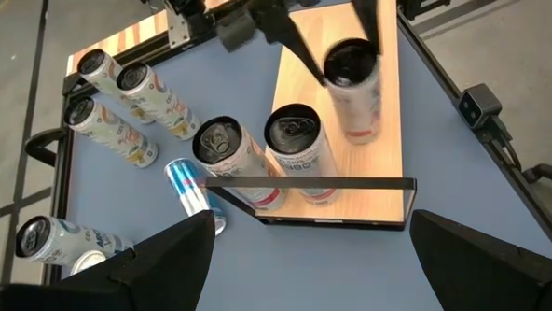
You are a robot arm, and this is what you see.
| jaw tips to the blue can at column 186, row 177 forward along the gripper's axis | 344 mm |
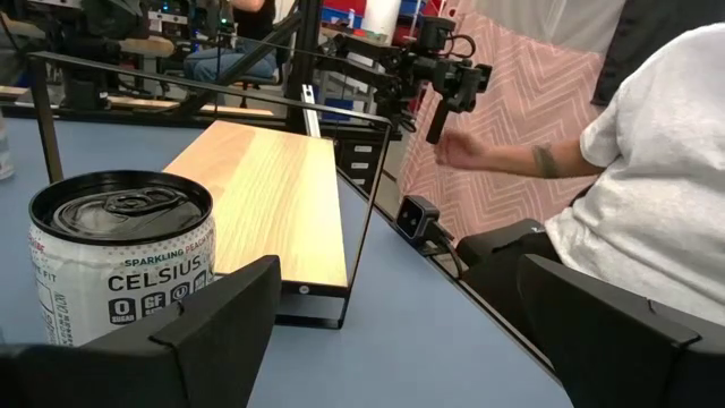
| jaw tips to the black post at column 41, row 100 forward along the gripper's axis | 121 mm |
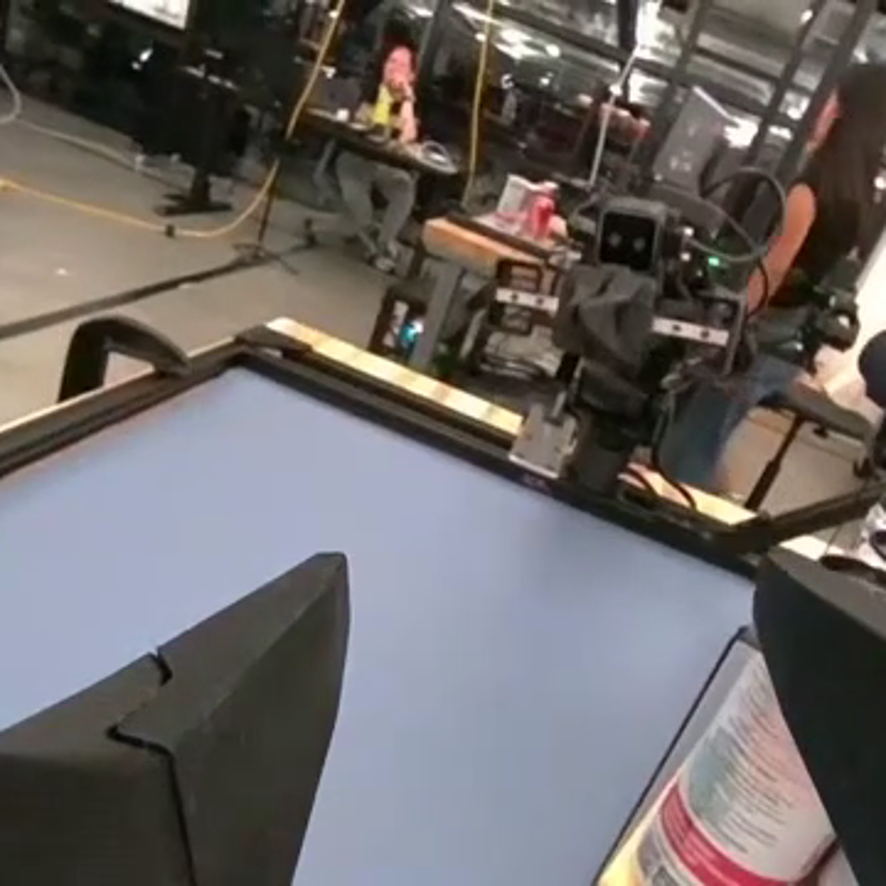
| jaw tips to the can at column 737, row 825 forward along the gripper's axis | 132 mm |
